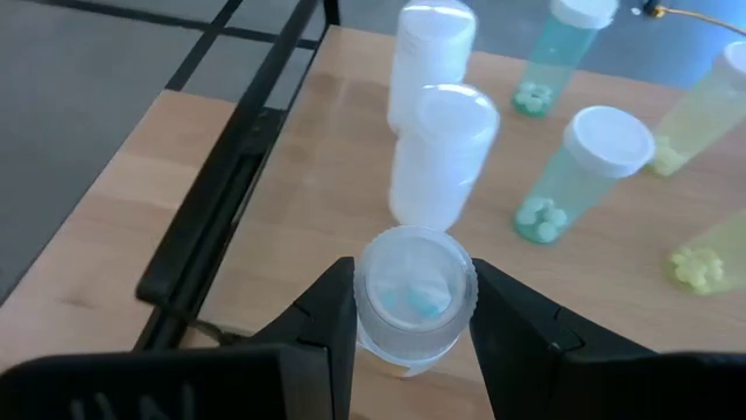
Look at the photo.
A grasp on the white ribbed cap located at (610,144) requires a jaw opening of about 0.027 m.
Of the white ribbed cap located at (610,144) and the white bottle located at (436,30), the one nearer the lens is the white ribbed cap.
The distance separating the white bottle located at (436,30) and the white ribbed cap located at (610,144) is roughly 0.077 m.
